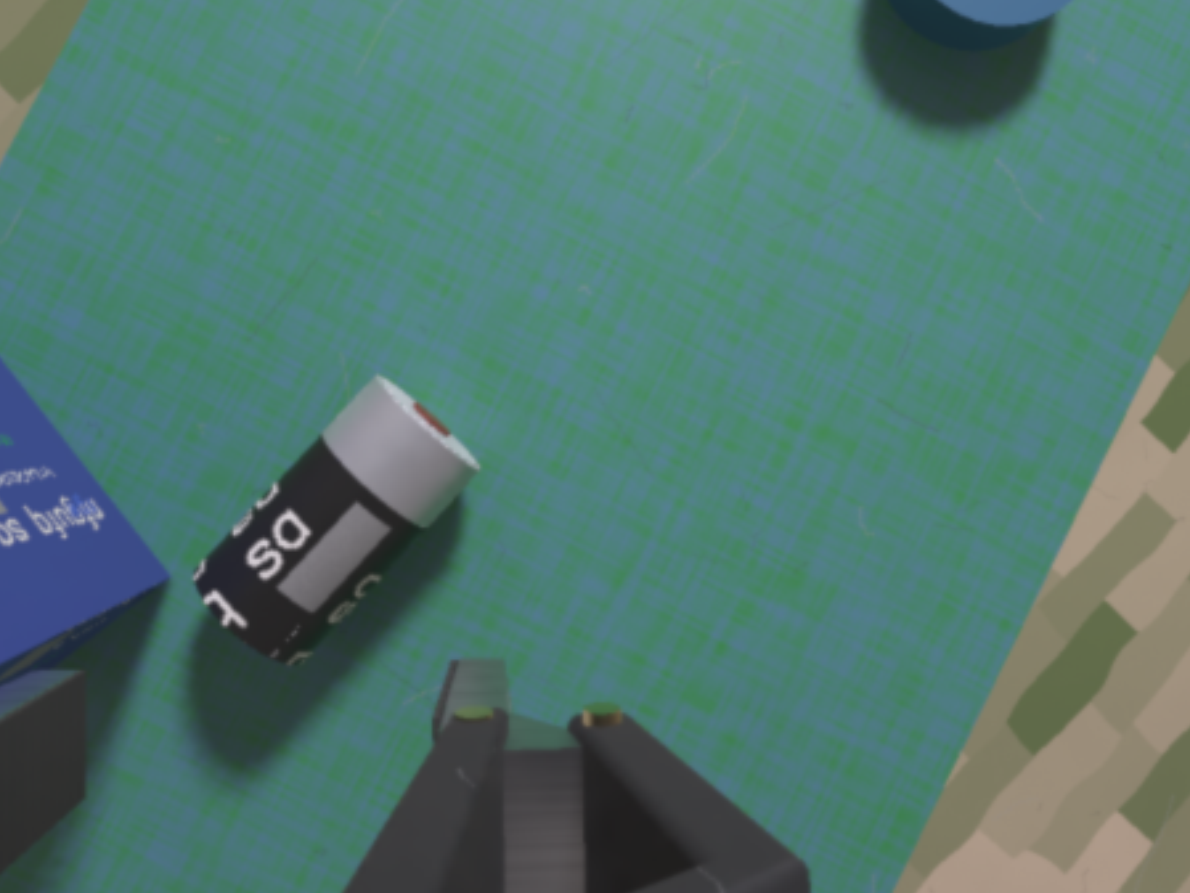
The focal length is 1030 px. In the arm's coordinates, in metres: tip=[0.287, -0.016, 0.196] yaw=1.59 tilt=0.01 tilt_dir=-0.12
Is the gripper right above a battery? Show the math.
Battery: pixel (335, 523)
Going straight down, the gripper lands at: (374, 597)
Offset right in the picture ≈ -0.004 m
Offset up in the picture ≈ 0.023 m
Picture right, in the arm's axes = (cos(yaw), sin(yaw)) = (cos(1.59), sin(1.59)) = (-0.019, 1.000)
Picture up, in the arm's axes = (-sin(yaw), cos(yaw)) = (-1.000, -0.019)
Move = offset right × picture right + offset up × picture up = -0.004 × (-0.019, 1.000) + 0.023 × (-1.000, -0.019) = (-0.023, -0.004) m
Goal = tip + move = (0.287, -0.016) + (-0.023, -0.004) = (0.264, -0.020) m
Length of the move = √((-0.023)² + (-0.004)²) = 0.023 m
Lined up (within 0.02 m)? 0.023 ≥ 0.02, so no
